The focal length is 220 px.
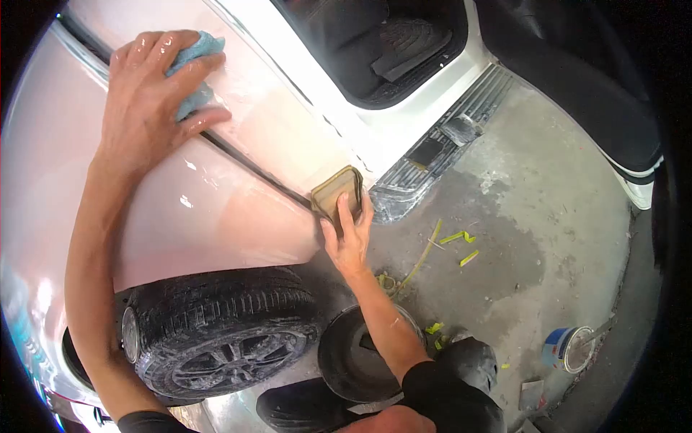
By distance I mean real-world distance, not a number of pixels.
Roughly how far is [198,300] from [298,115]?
0.42 m

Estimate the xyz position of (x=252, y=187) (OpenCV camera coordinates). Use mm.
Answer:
(-104, -42, 280)

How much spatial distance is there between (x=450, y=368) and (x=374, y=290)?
21.6 cm

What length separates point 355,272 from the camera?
0.41 meters

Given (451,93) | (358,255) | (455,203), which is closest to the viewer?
(358,255)

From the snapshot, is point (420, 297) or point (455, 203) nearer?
point (420, 297)

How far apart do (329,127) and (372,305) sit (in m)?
0.33

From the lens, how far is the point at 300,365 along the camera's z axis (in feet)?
2.78

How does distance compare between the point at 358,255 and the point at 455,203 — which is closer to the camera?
the point at 358,255

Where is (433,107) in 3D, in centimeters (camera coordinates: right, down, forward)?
(29.3, -31.5, 51.9)

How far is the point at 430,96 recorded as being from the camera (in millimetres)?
517

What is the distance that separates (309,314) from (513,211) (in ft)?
3.02

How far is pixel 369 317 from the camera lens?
40.1cm

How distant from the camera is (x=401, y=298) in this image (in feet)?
2.69

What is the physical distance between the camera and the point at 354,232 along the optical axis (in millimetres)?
377

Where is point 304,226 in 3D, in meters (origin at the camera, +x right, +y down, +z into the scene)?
(-0.046, 0.014, 0.400)

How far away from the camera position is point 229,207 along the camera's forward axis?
0.879ft

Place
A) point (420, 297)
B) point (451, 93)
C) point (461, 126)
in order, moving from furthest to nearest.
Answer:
1. point (420, 297)
2. point (461, 126)
3. point (451, 93)

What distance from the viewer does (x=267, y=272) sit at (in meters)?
0.58

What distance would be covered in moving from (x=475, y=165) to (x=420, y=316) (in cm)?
73.7

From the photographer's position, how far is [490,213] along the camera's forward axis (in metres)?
0.78

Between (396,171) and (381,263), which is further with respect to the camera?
(381,263)

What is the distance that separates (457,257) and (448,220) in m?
0.17
